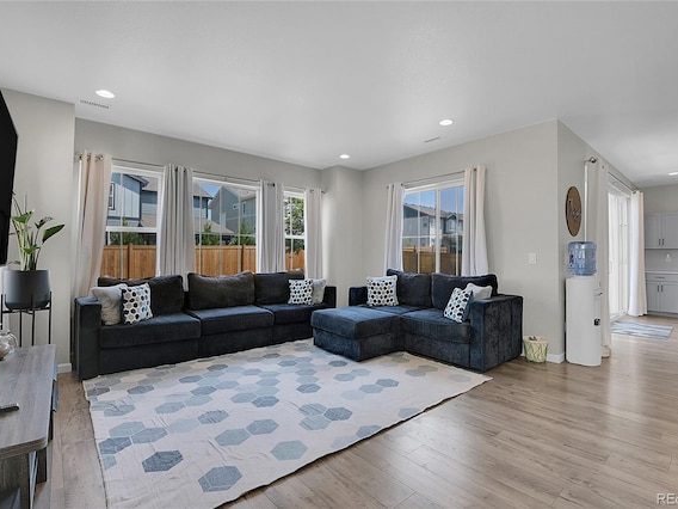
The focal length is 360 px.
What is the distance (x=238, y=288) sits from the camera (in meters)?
4.73

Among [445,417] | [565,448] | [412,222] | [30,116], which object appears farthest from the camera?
[412,222]

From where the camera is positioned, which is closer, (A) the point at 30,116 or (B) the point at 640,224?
(A) the point at 30,116

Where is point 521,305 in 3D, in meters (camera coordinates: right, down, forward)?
(2.11, 0.59, 4.04)

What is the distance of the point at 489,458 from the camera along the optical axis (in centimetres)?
203

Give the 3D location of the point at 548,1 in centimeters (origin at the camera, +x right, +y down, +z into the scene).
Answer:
(121, -146, 201)

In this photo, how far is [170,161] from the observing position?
15.1 feet

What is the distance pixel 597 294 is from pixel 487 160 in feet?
6.51

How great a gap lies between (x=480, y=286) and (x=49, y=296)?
424 centimetres

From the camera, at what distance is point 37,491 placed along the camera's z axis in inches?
70.8

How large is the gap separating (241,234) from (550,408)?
14.2 ft

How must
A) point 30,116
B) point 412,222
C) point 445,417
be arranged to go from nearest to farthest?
point 445,417 < point 30,116 < point 412,222

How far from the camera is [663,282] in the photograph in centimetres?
670

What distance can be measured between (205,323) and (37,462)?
6.77 ft

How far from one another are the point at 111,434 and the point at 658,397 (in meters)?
4.15

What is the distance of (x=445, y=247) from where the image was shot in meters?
5.13

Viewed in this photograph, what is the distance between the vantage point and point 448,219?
16.7 feet

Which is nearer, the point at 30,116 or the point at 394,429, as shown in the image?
the point at 394,429

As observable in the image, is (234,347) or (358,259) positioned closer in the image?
(234,347)

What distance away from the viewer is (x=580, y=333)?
3705 mm

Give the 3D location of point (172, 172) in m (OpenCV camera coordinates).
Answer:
(-2.08, -1.03, 4.54)

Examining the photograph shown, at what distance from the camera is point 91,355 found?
337 cm

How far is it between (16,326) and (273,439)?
2798 millimetres
